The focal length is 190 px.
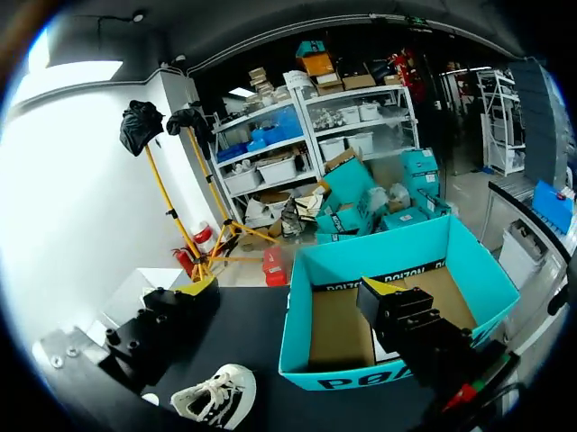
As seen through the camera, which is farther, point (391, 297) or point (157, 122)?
point (157, 122)

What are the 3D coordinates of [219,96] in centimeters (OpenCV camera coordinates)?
(-102.5, -171.9, 225.0)

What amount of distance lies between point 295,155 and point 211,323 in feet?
6.29

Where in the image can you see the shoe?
[217,400]

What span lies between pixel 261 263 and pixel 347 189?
1.14m

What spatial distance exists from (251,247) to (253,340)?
1.79m

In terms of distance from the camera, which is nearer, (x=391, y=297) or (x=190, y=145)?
(x=391, y=297)

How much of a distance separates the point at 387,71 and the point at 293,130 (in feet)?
4.08

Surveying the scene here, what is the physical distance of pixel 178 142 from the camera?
5.810ft

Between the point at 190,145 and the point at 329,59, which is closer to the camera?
the point at 329,59

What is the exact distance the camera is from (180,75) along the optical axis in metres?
1.75

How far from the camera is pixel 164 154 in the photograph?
1.82 metres

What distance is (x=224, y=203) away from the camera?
2.38 meters

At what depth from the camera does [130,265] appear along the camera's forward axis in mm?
1208

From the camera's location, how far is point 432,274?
14.74 inches

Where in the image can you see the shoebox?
(343, 382)

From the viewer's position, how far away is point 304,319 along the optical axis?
0.35 metres

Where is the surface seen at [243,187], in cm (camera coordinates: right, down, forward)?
(-54.8, -31.9, 221.3)

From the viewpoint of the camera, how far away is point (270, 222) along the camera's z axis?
2.44 m
